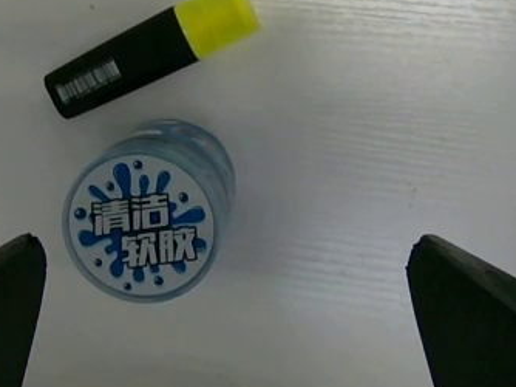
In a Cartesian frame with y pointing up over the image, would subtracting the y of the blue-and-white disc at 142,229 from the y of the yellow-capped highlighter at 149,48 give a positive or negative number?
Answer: positive
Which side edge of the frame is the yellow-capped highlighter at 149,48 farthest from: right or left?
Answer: right
